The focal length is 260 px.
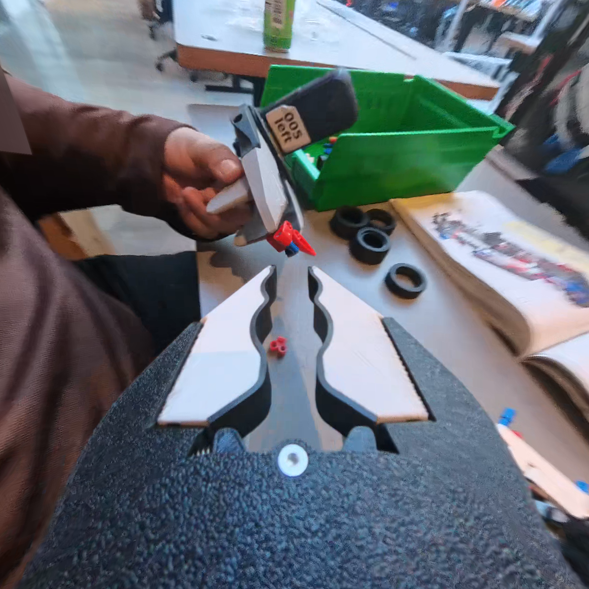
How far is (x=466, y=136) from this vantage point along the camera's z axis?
0.330m

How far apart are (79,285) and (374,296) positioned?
276 millimetres

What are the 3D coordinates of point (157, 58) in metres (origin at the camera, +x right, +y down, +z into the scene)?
(-1.370, -2.361, 2.602)

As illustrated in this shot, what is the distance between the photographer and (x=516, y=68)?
5.166 feet

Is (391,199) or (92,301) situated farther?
(391,199)

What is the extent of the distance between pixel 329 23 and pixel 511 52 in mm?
5123

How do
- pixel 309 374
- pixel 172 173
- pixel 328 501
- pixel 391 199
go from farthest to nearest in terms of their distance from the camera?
pixel 391 199, pixel 172 173, pixel 309 374, pixel 328 501

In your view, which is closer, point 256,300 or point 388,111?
point 256,300

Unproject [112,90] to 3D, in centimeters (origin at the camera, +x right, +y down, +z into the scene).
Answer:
(-146.1, -163.6, 209.0)

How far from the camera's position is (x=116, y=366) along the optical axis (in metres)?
0.211

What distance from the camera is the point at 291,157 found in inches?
13.47

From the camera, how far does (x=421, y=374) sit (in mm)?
75

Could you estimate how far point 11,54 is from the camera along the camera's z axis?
2200 mm

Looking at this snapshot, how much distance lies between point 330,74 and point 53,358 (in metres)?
0.297

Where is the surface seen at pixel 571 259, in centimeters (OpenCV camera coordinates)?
(34.6, -4.3, 32.0)

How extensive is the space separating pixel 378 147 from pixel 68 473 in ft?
1.267

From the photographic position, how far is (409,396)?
2.71 inches

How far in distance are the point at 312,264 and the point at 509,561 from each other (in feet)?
0.866

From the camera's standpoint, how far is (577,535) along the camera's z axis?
135mm

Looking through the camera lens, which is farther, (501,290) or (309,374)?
(501,290)

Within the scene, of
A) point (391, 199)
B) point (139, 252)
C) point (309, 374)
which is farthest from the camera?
point (139, 252)

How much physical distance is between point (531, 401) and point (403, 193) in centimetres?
29.7

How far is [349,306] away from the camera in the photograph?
4.07 inches
